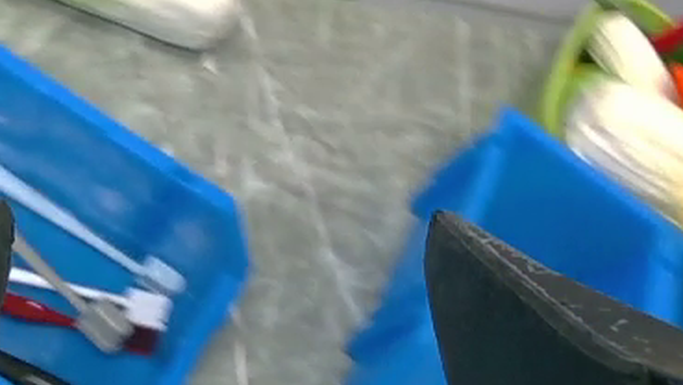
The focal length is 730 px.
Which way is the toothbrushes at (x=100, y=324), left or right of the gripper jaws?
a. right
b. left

b

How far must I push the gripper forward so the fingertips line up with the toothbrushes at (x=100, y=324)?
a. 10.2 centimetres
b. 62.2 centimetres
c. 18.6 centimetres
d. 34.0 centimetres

a

